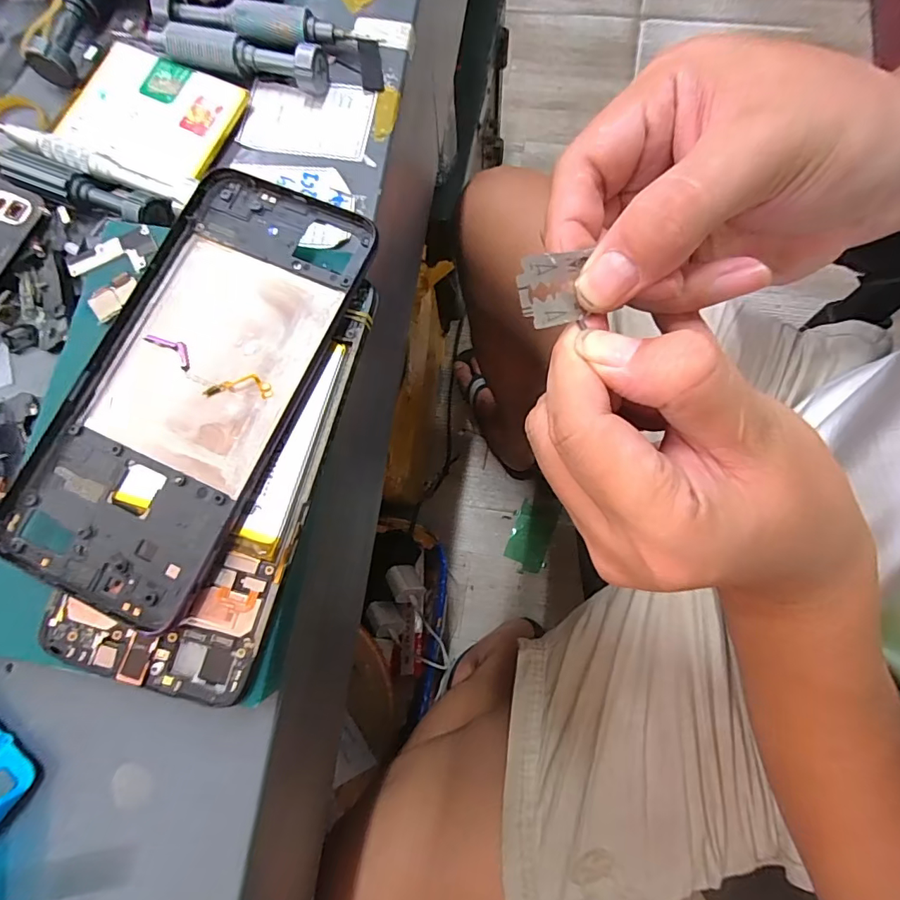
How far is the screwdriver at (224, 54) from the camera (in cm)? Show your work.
Edges: (143, 39), (329, 73)
Physical size across the line of sight ≈ 8.6 cm
Size in the image = √((329 - 143)² + (73 - 39)²) = 189 px
Focal length ≈ 480 px
Depth = focal length · physical size / size in the image = 480 · 8.6 / 189 = 21.8 cm
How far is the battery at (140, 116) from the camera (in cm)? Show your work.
Edges: (86, 82), (222, 146)
Physical size across the line of sight ≈ 6.8 cm
Size in the image = √((222 - 86)² + (146 - 82)²) = 150 px
Depth = focal length · physical size / size in the image = 480 · 6.8 / 150 = 21.8 cm
